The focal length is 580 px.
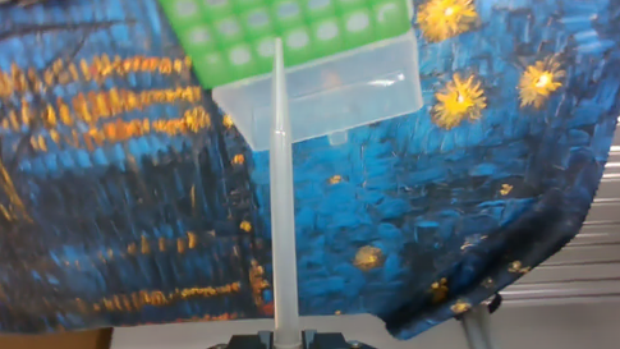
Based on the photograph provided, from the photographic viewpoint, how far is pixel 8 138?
526 millimetres

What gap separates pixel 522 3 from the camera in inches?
18.24

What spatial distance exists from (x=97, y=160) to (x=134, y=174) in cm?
3.7

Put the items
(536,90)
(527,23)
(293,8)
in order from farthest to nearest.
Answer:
1. (536,90)
2. (527,23)
3. (293,8)

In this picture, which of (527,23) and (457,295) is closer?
(527,23)

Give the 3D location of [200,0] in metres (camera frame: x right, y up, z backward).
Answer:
(-0.056, 0.088, -0.295)

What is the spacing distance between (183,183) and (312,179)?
0.13m

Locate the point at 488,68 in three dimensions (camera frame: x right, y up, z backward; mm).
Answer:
(155, 92, -507)

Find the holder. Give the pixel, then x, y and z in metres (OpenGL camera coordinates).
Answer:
[283,5], at (-0.014, 0.087, -0.300)

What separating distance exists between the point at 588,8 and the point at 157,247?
1.605 feet

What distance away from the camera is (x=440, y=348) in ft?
2.43

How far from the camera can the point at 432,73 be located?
0.51 metres

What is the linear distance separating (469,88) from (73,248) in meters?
0.46

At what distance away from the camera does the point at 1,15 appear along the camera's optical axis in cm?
43.7

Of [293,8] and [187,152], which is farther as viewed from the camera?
[187,152]

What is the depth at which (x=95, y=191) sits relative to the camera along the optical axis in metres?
0.58

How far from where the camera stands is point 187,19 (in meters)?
0.30

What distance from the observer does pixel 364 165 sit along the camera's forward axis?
584 millimetres
